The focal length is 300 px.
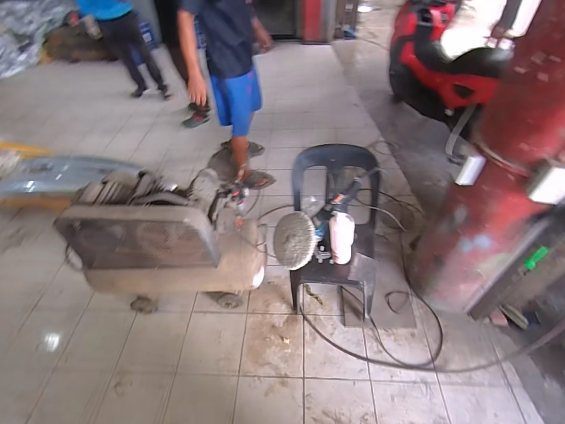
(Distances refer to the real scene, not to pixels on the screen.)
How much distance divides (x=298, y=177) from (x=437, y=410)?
3.795ft

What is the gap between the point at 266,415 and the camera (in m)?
1.256

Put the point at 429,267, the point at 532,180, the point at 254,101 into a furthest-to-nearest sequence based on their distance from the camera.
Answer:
the point at 254,101 > the point at 429,267 > the point at 532,180

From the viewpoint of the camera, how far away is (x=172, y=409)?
126.9 cm

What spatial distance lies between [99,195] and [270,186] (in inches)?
46.37

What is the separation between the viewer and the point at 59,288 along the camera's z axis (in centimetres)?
170.1

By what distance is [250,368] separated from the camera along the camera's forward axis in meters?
1.374

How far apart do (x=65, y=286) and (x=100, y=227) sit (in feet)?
2.884

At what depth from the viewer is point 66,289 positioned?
1689 millimetres

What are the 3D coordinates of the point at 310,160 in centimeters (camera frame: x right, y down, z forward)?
(12.4, -22.7, 130.5)

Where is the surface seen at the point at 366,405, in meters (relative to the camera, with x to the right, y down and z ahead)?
(0.358, 0.822, 1.259)

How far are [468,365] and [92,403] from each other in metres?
1.703

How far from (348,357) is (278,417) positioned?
0.392 m

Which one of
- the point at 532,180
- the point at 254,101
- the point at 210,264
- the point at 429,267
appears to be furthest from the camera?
the point at 254,101

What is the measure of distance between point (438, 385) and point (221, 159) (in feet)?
6.912

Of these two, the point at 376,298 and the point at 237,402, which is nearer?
the point at 237,402

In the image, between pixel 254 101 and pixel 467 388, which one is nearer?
pixel 467 388

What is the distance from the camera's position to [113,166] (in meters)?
1.953

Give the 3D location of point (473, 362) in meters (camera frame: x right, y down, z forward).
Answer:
(0.892, 0.699, 1.382)

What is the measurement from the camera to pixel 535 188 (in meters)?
0.883

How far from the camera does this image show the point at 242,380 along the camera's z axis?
1339 mm

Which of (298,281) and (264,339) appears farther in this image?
(264,339)

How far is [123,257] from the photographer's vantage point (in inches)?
50.18
